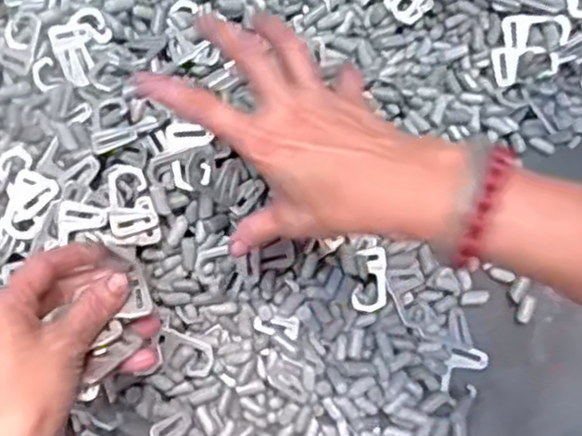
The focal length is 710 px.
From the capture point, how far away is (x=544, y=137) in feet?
1.756

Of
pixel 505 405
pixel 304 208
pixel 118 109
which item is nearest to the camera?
pixel 304 208

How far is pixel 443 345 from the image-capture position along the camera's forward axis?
0.509m

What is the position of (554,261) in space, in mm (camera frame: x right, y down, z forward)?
(108, 18, 312)

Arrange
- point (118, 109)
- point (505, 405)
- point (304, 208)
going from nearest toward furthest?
1. point (304, 208)
2. point (118, 109)
3. point (505, 405)

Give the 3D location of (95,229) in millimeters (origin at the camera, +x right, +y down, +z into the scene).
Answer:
(-122, 7, 435)

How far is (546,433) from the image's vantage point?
50.8 cm

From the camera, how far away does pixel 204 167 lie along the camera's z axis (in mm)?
446

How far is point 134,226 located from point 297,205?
0.129m

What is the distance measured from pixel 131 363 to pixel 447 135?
294 mm

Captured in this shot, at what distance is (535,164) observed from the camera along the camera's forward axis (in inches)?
21.32

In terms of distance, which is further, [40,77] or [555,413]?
[555,413]

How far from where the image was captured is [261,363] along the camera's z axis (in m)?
0.481

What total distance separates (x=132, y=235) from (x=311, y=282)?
5.07 inches

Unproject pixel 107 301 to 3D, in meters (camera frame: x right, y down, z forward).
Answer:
(-0.096, 0.044, 0.366)

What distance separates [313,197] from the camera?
357 mm

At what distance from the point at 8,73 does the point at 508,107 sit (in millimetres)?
354

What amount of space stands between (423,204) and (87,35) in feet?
0.907

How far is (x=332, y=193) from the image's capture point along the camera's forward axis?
0.352 m

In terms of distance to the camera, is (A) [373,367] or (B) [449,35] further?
(B) [449,35]

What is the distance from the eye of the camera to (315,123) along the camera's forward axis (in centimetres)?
36.4

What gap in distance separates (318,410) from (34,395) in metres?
0.218
